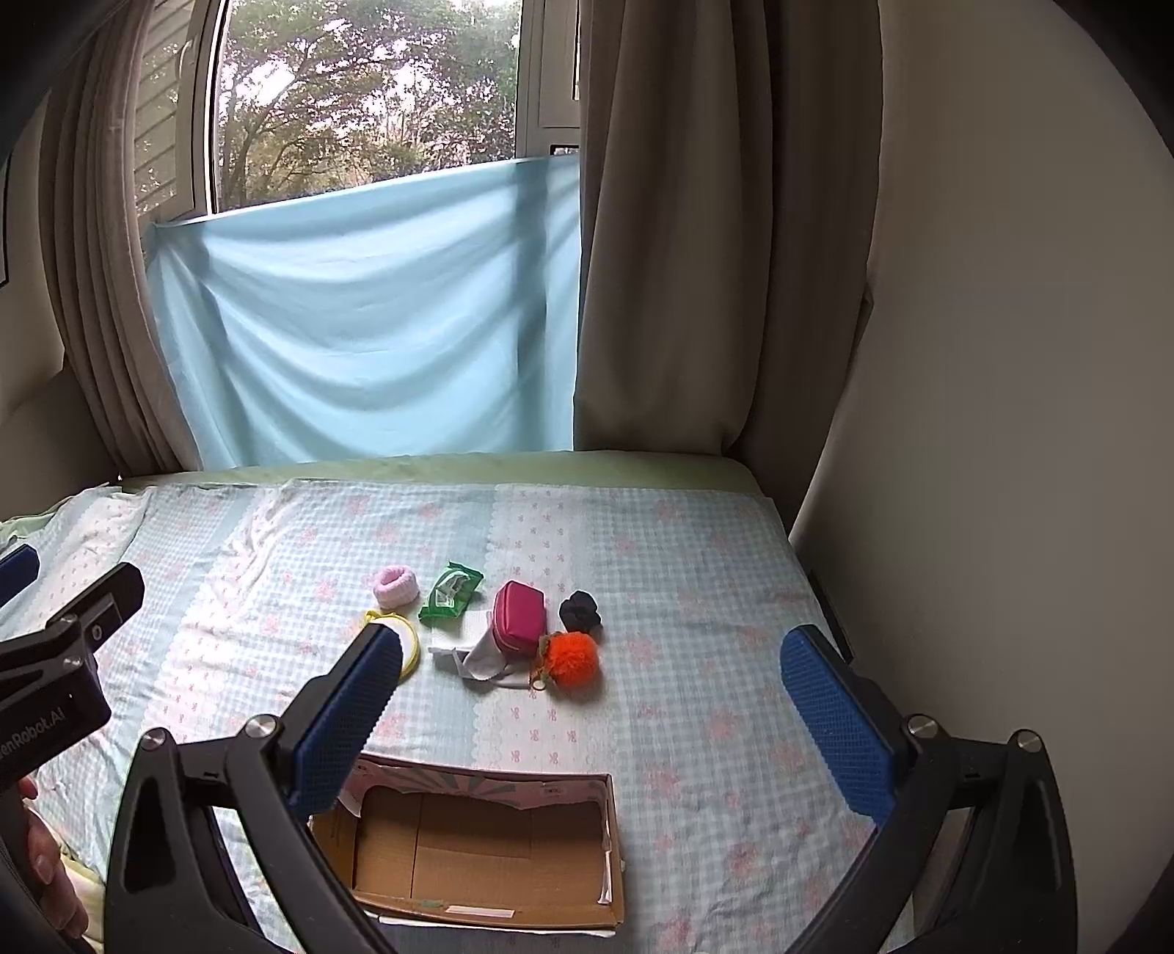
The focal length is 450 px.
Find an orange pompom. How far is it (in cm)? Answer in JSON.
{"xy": [572, 657], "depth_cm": 54.4}
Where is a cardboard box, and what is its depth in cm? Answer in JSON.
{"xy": [425, 842], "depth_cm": 38.4}
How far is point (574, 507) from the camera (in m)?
0.826
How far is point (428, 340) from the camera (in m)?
0.989
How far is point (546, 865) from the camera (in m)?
0.377
